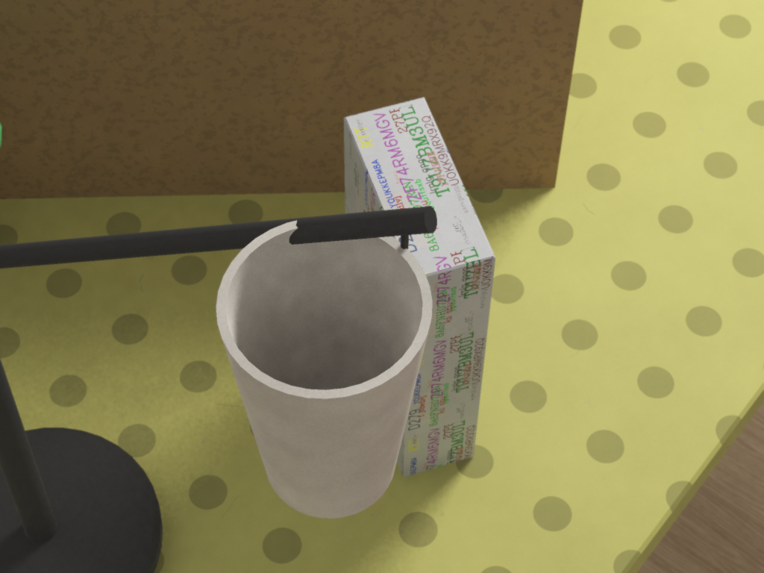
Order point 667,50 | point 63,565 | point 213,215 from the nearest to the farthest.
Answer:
point 63,565, point 213,215, point 667,50

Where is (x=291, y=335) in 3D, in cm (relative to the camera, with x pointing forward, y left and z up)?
(58.8, 3.1, -1.7)

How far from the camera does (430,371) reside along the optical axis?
2.512 ft

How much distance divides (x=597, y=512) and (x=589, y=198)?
18.8cm

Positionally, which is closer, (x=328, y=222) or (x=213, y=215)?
(x=328, y=222)

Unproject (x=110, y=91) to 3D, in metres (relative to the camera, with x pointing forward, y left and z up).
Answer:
(0.863, 0.135, 0.097)

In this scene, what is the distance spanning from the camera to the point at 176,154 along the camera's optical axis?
2.976 ft

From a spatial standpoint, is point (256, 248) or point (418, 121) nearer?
point (256, 248)

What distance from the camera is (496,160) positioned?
3.018 feet

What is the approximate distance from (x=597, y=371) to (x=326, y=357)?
0.997 feet

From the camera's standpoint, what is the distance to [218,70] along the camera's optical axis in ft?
2.796

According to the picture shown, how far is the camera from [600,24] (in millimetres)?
1007

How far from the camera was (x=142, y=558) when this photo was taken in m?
0.804

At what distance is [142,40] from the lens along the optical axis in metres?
0.832

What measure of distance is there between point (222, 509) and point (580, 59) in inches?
13.52

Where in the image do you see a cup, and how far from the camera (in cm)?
(325, 345), 59.8 cm

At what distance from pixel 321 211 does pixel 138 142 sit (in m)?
0.106

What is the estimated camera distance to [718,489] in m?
1.803
